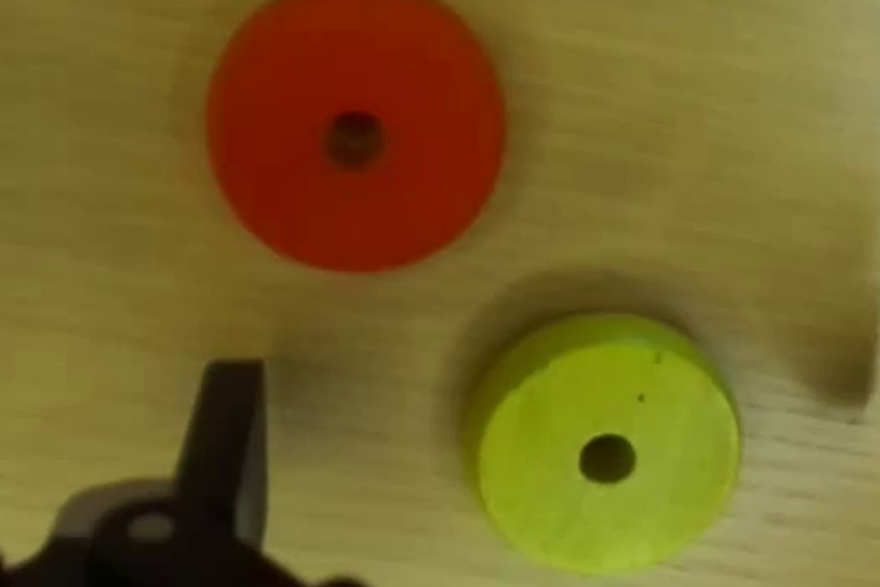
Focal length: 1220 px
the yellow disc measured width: 0.035 metres.
